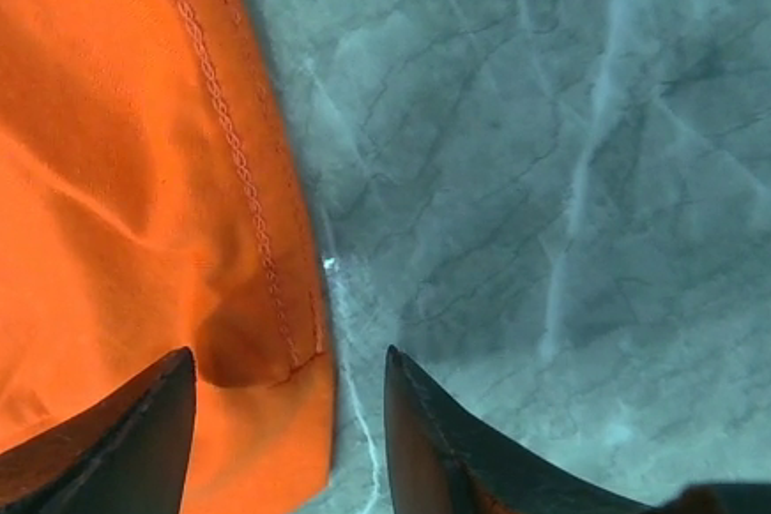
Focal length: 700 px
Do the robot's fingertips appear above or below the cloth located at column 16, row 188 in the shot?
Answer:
below
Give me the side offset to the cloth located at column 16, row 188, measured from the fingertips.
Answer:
0.058 m to the left
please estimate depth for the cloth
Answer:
0.149 m
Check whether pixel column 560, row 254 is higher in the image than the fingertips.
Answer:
yes
